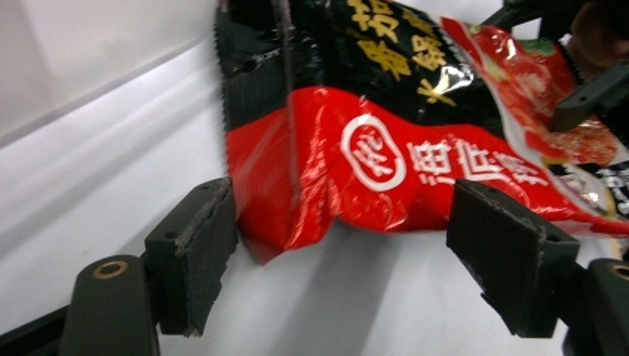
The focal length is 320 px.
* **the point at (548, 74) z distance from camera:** 0.183 m
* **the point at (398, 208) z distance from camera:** 0.091 m
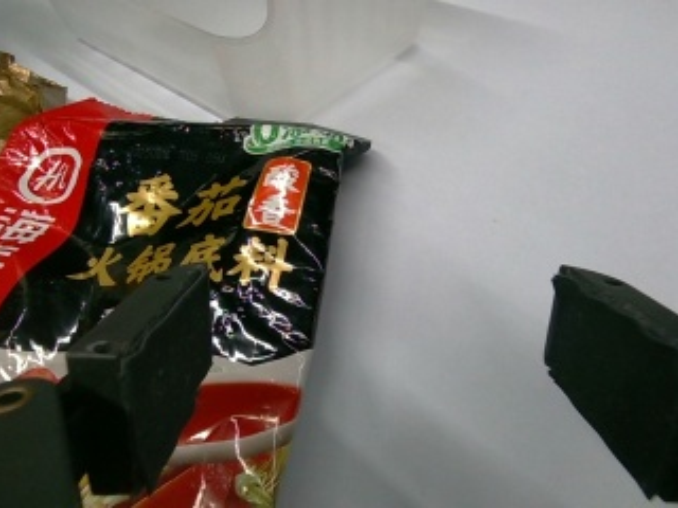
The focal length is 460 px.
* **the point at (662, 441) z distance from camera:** 0.065 m
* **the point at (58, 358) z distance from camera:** 0.127 m
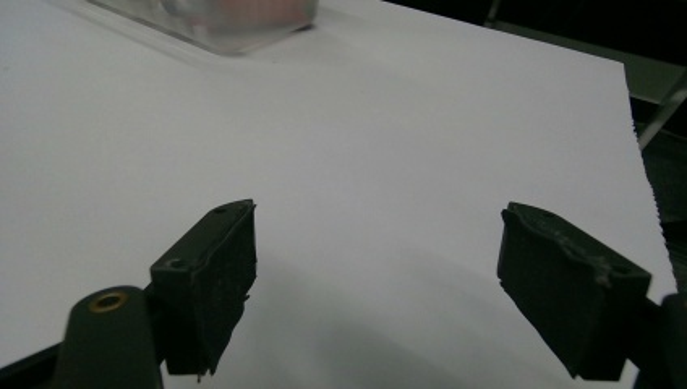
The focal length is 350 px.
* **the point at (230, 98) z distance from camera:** 0.242 m
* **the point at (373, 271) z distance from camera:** 0.150 m
